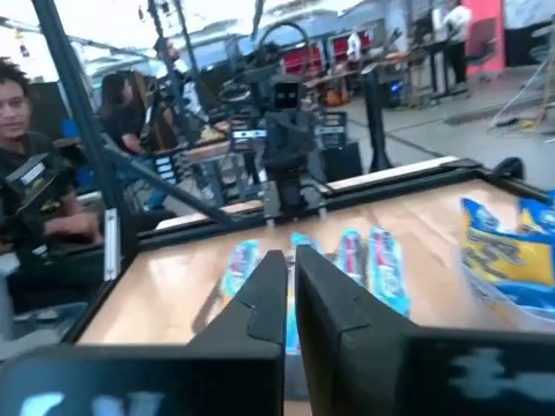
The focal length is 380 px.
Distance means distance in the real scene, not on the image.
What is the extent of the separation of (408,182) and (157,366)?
31.90 inches

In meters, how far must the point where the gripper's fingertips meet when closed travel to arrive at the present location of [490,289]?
0.279

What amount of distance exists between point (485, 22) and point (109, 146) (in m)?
5.651

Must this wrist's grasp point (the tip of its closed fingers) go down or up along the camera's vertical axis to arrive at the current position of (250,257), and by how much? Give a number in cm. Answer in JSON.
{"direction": "down", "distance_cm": 3.4}

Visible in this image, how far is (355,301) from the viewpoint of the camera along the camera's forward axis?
7.5 centimetres

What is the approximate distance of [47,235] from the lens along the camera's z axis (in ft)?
2.738

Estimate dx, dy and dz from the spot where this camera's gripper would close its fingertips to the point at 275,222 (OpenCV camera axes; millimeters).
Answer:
(-6, 10, 656)

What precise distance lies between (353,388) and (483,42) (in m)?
6.060

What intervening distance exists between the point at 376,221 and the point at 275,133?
248 millimetres

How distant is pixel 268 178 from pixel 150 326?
37.3 centimetres

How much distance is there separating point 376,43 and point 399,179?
4650 mm

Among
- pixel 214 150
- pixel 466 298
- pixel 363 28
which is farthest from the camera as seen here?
pixel 363 28

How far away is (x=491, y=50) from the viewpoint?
200.80 inches

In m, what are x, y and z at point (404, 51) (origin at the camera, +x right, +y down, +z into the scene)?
(1.610, -2.009, 4.980)

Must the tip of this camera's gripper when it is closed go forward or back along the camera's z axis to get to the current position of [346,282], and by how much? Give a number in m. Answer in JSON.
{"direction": "back", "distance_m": 0.025}

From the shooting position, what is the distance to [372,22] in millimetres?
4812

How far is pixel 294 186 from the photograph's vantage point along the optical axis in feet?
2.496

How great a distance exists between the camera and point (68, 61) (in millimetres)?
668

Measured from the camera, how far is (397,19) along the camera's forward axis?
4.861 m

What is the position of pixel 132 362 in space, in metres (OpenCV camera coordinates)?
(-0.014, 0.014, 0.034)

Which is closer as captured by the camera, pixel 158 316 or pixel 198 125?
pixel 158 316

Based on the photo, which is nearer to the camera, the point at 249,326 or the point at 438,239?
the point at 249,326

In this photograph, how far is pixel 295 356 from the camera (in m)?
0.326

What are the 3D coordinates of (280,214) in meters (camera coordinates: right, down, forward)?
(0.004, 0.013, 0.764)

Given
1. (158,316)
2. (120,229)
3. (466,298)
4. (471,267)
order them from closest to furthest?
(471,267)
(466,298)
(158,316)
(120,229)

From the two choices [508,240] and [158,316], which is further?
[158,316]

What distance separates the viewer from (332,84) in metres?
4.905
